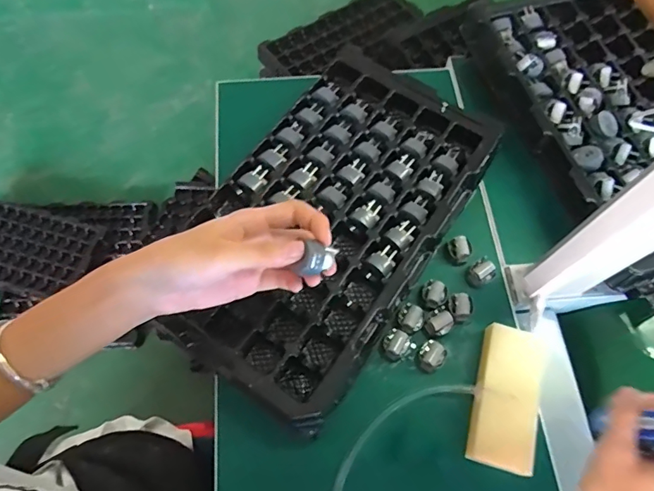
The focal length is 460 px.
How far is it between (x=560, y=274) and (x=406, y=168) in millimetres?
175

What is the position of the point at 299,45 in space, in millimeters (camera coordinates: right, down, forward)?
(-60, -436, 1008)

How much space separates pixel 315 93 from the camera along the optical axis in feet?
1.643

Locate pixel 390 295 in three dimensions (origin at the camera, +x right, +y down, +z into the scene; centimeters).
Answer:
(5.6, 4.4, 40.5)

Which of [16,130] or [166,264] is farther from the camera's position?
[16,130]

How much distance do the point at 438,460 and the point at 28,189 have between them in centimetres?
143.7

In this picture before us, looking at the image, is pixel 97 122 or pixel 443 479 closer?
pixel 443 479

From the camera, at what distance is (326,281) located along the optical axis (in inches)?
16.23

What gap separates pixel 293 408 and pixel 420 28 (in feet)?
2.113

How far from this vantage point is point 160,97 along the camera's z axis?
5.056ft

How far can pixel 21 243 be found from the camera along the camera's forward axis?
1263 mm

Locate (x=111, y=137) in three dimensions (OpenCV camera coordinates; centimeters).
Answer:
(-70.9, -35.5, 152.6)

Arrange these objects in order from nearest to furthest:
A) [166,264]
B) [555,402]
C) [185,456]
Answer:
[166,264] → [555,402] → [185,456]

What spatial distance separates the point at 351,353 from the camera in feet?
1.262

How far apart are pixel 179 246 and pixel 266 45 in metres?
0.813

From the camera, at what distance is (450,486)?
403 millimetres

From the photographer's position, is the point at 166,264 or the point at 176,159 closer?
the point at 166,264

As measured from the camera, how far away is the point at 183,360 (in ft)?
3.826

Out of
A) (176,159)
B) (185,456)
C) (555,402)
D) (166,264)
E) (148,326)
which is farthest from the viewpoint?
(176,159)

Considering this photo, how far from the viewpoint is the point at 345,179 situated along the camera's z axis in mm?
468

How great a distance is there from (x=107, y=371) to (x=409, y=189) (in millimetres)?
1014

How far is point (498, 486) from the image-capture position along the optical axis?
0.395 m

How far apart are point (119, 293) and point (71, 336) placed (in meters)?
0.055
